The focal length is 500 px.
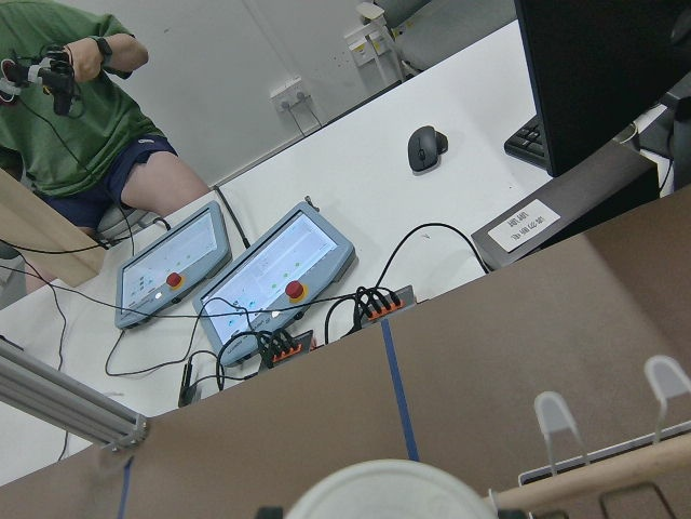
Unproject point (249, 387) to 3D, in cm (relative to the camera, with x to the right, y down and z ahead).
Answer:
(-12.8, 17.1, 65.9)

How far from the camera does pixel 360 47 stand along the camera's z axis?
226.4cm

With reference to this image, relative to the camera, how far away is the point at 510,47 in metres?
1.022

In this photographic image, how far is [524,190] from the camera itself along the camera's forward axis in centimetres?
77.6

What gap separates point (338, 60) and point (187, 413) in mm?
1988

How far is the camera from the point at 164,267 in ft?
3.615

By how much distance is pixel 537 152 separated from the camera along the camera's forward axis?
0.788 metres

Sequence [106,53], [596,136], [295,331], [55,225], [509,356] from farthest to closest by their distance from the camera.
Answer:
[106,53] > [55,225] > [295,331] > [596,136] > [509,356]

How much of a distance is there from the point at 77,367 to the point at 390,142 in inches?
32.63

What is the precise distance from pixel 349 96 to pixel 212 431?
6.811 feet

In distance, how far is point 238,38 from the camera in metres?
2.198

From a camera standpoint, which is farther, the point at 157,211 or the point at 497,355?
the point at 157,211

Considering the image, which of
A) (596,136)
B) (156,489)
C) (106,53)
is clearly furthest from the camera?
(106,53)

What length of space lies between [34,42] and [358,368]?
4.600 ft

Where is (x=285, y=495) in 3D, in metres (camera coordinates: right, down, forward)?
(-0.066, 0.257, 0.540)

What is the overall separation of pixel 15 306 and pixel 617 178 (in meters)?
1.541

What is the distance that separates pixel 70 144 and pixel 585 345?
146.8 centimetres

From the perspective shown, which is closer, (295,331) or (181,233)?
(295,331)

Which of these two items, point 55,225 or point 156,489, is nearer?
point 156,489

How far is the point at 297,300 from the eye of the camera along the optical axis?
0.825 m

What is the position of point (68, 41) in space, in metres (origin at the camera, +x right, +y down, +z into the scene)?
(-0.805, -0.625, 1.438)

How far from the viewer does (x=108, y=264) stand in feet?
4.298

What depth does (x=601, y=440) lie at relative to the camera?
0.426 m
